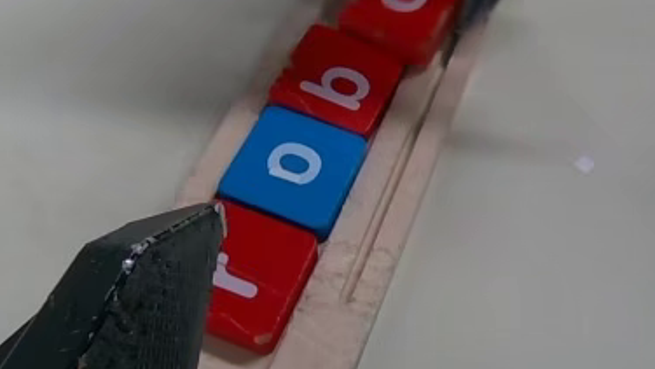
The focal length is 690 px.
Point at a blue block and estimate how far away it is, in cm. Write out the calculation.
Pixel: (296, 168)
Edge pixels: (244, 146), (348, 190)
Size in the image = sqrt((348 - 244)^2 + (190 - 146)^2) = 113 px
True size: about 3.1 cm
Distance from the camera = focal length * true size / size in the image = 690 * 3.1 / 113 = 18.9 cm
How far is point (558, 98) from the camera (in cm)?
20.5
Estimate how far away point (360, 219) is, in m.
0.178
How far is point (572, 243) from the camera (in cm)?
18.0
